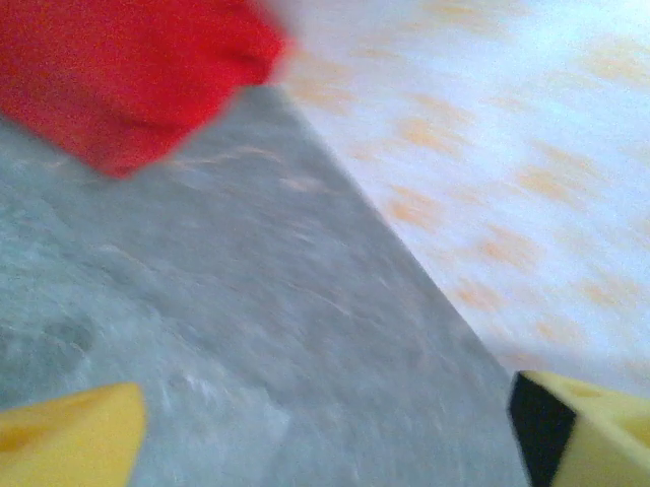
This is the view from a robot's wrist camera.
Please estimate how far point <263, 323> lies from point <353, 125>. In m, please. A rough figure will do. roughly 0.17m
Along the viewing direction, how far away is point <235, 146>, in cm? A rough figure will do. roughly 29cm
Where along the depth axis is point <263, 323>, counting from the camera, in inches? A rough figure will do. roughly 12in
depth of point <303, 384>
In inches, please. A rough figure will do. roughly 12in
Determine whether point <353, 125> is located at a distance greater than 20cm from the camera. yes
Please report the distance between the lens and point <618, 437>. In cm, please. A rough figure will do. roughly 7cm
